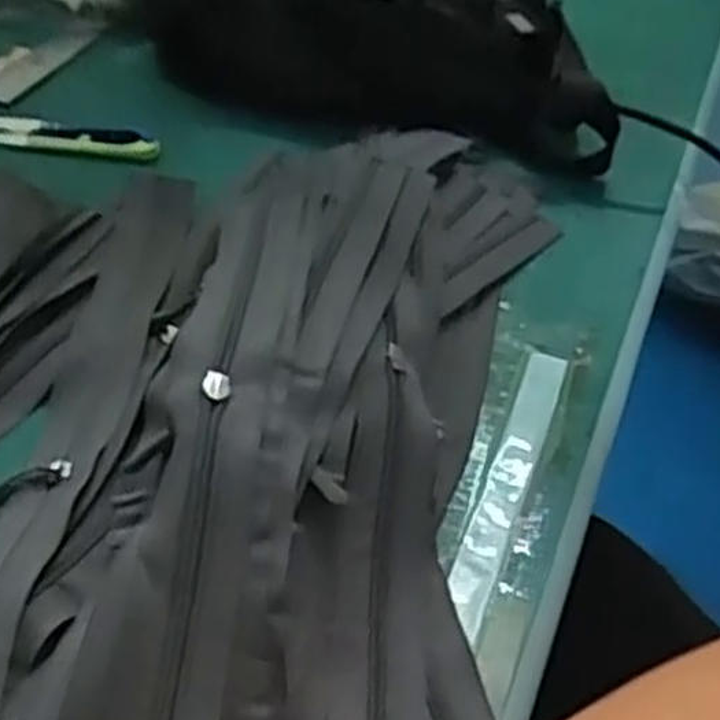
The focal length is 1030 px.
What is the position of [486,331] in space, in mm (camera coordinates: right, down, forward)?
(66, -15, 542)

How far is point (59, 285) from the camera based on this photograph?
0.537m

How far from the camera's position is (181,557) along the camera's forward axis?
0.360m

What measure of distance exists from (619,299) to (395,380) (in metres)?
0.183

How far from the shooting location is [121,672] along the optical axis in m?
0.354

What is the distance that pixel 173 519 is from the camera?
365 mm

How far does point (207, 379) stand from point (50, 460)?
111 mm

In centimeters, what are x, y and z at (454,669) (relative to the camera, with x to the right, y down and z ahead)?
(3.8, 12.4, 40.7)

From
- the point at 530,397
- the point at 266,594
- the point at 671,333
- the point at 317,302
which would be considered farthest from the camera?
the point at 671,333

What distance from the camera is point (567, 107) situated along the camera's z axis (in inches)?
24.50

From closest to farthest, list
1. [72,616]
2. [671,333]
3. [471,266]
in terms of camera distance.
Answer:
[72,616] < [471,266] < [671,333]

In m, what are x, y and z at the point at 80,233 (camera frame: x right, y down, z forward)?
(-0.154, -0.069, 0.569)

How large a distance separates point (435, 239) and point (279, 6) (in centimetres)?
18.5

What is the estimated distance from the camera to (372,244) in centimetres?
49.7

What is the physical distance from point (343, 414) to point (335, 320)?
0.046m

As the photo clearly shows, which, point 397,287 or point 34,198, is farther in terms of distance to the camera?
point 34,198

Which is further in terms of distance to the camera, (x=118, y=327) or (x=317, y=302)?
(x=118, y=327)

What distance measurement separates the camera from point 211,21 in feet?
2.143

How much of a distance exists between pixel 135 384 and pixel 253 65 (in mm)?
269

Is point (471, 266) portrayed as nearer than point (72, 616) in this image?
No

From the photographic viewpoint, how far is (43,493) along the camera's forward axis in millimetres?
450

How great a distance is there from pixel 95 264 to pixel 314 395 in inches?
7.50

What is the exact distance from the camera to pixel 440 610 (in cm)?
42.0
